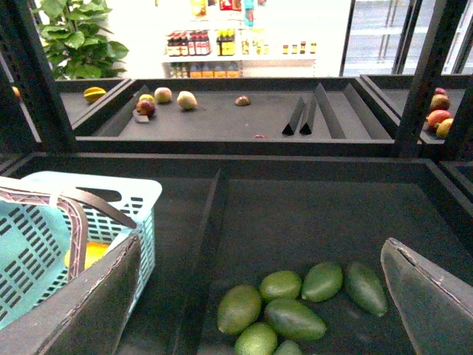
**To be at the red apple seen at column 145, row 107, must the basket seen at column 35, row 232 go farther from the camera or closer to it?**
farther

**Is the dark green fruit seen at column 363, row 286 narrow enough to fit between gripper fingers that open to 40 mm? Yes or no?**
No.

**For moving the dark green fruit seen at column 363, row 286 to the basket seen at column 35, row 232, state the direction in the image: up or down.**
up

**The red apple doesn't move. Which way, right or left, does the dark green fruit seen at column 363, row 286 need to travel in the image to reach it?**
left

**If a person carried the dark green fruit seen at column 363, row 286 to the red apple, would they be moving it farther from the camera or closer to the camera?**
farther

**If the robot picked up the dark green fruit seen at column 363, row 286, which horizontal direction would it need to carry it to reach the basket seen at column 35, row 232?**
left

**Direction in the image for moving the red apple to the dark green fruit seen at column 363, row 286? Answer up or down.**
down

